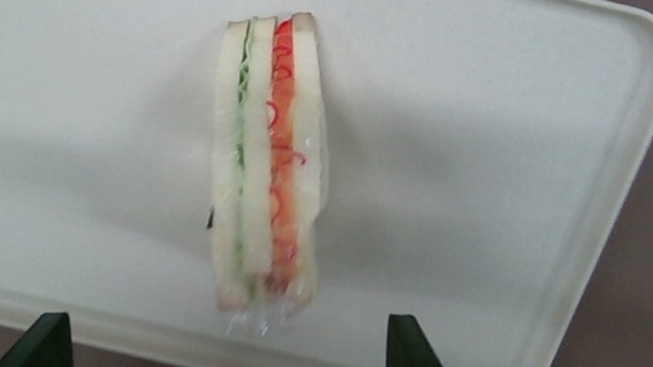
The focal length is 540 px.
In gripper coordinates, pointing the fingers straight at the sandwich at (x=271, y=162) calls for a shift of 0.5 inches to the right and 1.3 inches up.
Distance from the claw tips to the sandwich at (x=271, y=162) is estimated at 3.5 inches.
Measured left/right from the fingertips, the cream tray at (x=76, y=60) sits 3.7 inches to the left.
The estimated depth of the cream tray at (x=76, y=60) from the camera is 11.6 inches.
